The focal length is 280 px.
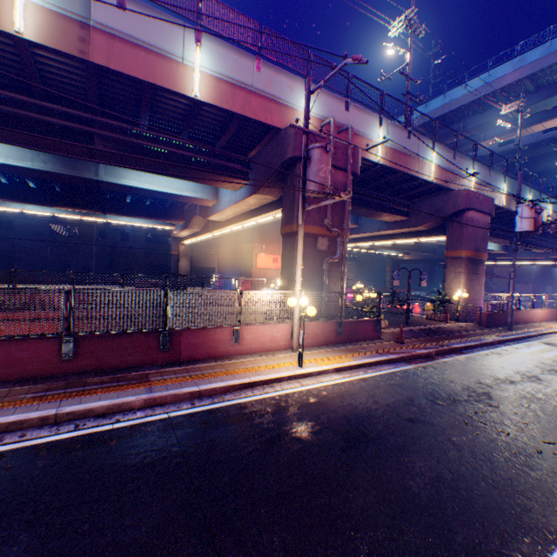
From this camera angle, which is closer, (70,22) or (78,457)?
(78,457)

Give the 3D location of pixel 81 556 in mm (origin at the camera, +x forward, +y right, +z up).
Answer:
(2975, -2105, -2970)

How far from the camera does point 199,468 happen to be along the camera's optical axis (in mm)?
4371

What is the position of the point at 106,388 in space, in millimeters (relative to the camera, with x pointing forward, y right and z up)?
(6527, -4029, -2580)

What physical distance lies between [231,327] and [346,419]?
4689 millimetres

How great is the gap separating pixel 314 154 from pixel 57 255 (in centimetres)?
4689

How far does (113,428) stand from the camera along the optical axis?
5.32m

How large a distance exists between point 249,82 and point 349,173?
229 inches

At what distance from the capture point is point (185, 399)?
21.6 ft

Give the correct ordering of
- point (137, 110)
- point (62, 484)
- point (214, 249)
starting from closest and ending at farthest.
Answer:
point (62, 484), point (137, 110), point (214, 249)

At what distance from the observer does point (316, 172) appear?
9.15 m

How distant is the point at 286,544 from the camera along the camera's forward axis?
127 inches

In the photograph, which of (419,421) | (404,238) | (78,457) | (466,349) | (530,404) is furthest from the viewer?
(404,238)

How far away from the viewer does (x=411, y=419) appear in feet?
20.4

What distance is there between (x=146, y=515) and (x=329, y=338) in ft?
29.1

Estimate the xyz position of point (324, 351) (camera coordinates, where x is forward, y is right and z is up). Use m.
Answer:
(10.69, 1.75, -2.79)

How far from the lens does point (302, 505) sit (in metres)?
3.78

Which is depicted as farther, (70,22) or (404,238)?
(404,238)

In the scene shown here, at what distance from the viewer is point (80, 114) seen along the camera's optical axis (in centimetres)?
1128

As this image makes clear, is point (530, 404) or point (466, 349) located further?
point (466, 349)

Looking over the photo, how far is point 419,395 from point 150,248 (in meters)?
48.1

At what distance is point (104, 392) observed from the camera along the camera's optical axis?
635cm

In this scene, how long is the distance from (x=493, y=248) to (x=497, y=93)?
66.4 feet
